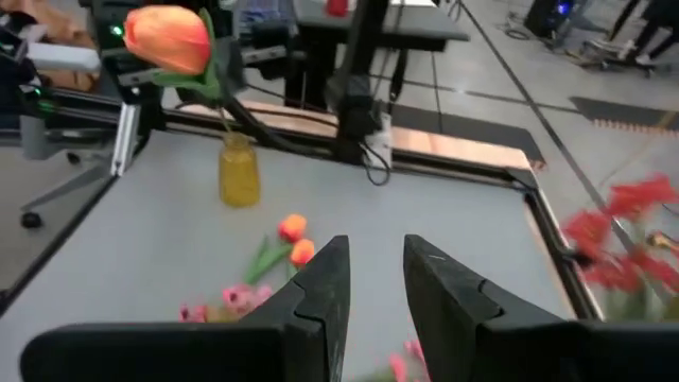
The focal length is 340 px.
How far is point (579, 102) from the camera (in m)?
3.273
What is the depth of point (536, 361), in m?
0.043
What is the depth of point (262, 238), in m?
0.515
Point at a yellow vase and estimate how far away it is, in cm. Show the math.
Pixel: (239, 174)
Edges: (236, 133), (241, 206)
Size in the image = √((241 − 236)² + (206 − 133)²) = 73 px
Actual size ≈ 11.5 cm
Depth = focal length × actual size / size in the image = 340 × 11.5 / 73 = 53.6 cm
